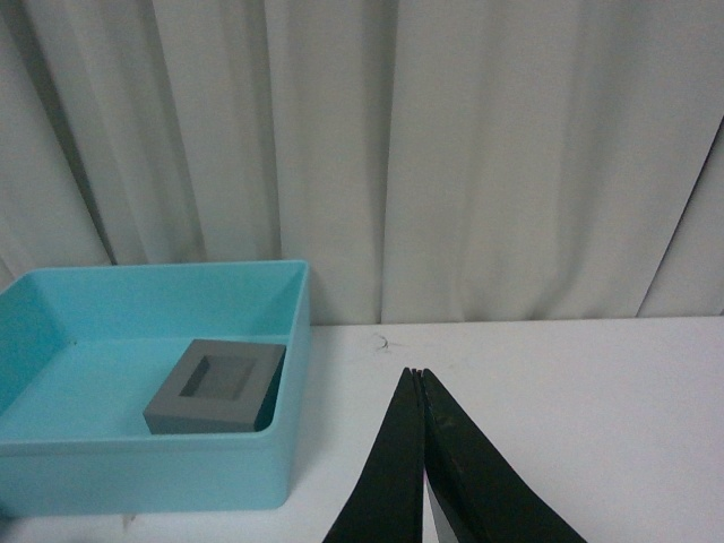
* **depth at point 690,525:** 34.4 cm
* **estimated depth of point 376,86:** 41.1 cm
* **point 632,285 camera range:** 52.2 cm
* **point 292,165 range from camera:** 43.4 cm
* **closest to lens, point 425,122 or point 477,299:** point 425,122
